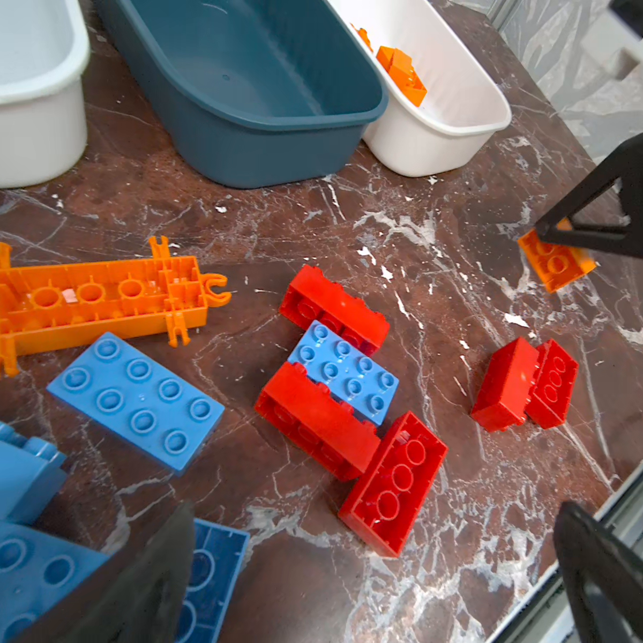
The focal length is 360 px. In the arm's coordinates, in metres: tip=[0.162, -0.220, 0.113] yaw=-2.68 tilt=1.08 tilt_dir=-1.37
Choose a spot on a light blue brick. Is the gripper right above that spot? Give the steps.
Light blue brick: pixel (340, 367)
Spot straight below the gripper: (273, 543)
Error right in the image ≈ 0.022 m
Error up in the image ≈ 0.082 m
Image right, in the arm's axes = (cos(yaw), sin(yaw)) = (cos(-2.68), sin(-2.68)) = (-0.895, -0.445)
Image up, in the arm's axes = (-sin(yaw), cos(yaw)) = (0.445, -0.895)
Move = error right * image right + error up * image up = 0.022 * (-0.895, -0.445) + 0.082 * (0.445, -0.895) = (0.017, -0.083) m
Goal = tip + move = (0.162, -0.220) + (0.017, -0.083) = (0.179, -0.303) m
Distance to move = sqrt(0.017^2 + (-0.083)^2) = 0.085 m
Lined up (within 0.02 m)? 0.085 >= 0.02, so no
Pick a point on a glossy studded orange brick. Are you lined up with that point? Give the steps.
Glossy studded orange brick: pixel (1, 313)
Spot straight below the gripper: (273, 543)
Error right in the image ≈ -0.129 m
Error up in the image ≈ 0.078 m
Image right, in the arm's axes = (cos(yaw), sin(yaw)) = (cos(-2.68), sin(-2.68)) = (-0.895, -0.445)
Image up, in the arm's axes = (-sin(yaw), cos(yaw)) = (0.445, -0.895)
Move = error right * image right + error up * image up = -0.129 * (-0.895, -0.445) + 0.078 * (0.445, -0.895) = (0.150, -0.012) m
Goal = tip + move = (0.162, -0.220) + (0.150, -0.012) = (0.312, -0.232) m
Distance to move = sqrt(0.150^2 + (-0.012)^2) = 0.150 m
Lined up (within 0.02 m)? 0.150 >= 0.02, so no
